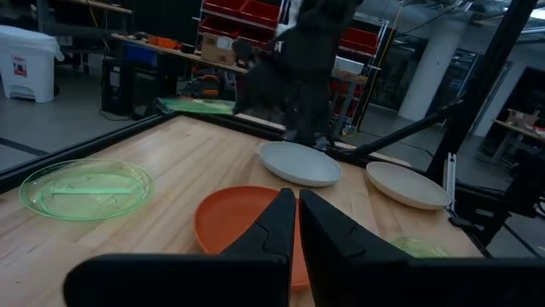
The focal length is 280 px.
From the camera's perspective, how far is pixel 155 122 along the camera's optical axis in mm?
696

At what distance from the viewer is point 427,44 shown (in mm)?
4508

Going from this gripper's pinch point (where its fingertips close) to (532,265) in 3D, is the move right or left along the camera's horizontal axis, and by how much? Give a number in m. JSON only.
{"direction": "right", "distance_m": 0.023}

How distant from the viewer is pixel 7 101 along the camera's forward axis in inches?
98.51

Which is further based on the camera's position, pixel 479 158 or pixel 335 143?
pixel 479 158

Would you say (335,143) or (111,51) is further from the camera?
(111,51)

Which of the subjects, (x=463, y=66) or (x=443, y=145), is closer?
(x=443, y=145)

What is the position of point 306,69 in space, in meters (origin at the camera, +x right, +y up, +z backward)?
(0.047, 0.129, -0.410)

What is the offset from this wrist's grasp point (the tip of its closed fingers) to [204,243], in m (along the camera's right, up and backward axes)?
(-0.096, -0.088, -0.228)

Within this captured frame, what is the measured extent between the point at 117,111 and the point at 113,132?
8.374 ft

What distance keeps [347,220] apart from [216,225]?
329 mm

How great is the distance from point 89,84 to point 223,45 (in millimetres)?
2137

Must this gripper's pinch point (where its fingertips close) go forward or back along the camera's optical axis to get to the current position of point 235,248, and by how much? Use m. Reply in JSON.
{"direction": "back", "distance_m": 0.049}

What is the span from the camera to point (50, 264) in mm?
279

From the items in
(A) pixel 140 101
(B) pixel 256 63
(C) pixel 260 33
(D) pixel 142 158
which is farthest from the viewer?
(C) pixel 260 33

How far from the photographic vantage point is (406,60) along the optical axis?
181.36 inches

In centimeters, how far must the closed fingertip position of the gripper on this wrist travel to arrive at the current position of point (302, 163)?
57.2

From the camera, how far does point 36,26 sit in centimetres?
299.3

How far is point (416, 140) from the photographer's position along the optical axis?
425.0 centimetres

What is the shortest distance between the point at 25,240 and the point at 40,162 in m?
0.158

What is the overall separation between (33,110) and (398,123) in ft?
15.924

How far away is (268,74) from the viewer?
446mm

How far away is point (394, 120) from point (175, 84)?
143.54 inches

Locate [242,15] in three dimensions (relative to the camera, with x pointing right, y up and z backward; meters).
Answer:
(-0.405, 1.745, -3.414)

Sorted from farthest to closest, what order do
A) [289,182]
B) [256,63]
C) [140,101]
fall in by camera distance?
[140,101] → [289,182] → [256,63]

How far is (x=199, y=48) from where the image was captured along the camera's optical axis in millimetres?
2766

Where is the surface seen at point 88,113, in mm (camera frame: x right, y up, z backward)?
(-1832, 417, -2694)
